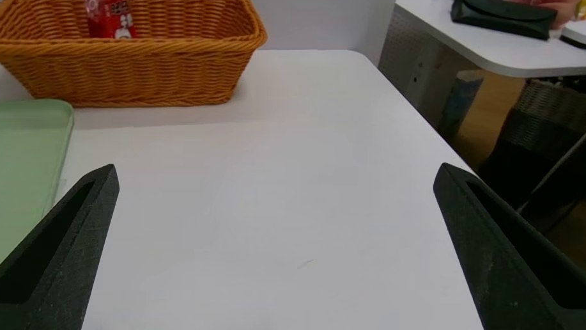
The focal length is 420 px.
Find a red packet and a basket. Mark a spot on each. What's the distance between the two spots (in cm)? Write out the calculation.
Red packet: at (106, 1), depth: about 45.1 cm
Basket: at (174, 66), depth: about 43.2 cm
Gap in the image plane: about 11.0 cm
Depth gap = 45.1 - 43.2 = 1.9 cm
Distance = sqrt(gap in the image plane^2 + depth gap^2) = sqrt(11.0^2 + 1.9^2) = 11.2 cm
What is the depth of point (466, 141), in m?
1.772
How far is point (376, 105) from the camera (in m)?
0.507
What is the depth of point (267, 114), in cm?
47.8
